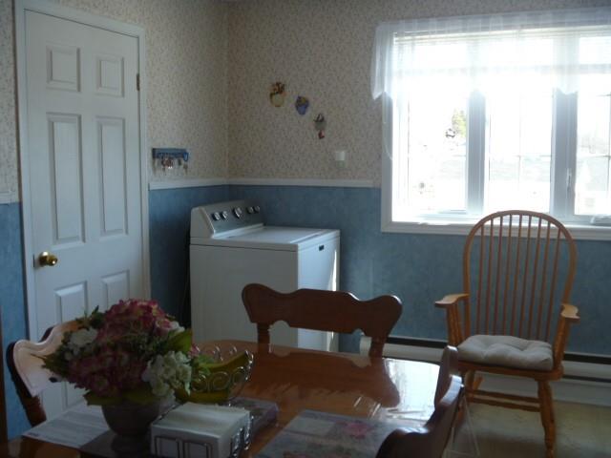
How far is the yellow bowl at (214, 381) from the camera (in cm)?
158.5
